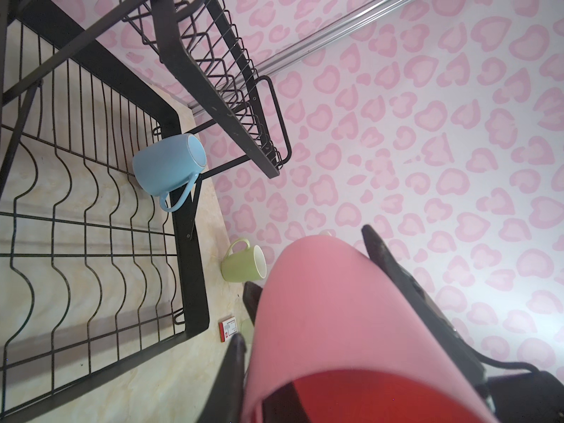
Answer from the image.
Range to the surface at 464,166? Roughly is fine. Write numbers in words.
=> Twenty-six inches.
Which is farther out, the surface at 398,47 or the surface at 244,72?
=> The surface at 398,47.
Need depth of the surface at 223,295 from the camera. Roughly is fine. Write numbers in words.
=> Twenty-three inches.
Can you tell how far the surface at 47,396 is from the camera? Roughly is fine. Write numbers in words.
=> Eight inches.
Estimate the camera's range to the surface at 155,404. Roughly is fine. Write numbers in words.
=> Thirteen inches.
